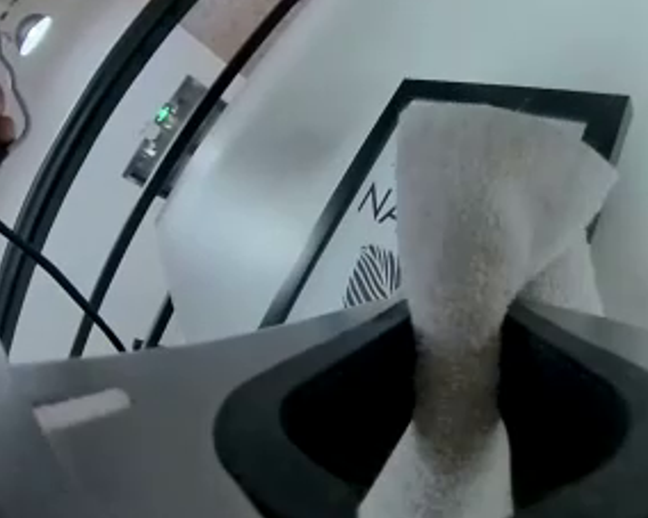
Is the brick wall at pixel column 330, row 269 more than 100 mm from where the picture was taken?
I can't see the brick wall here.
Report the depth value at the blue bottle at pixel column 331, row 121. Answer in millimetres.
I don't see a blue bottle.
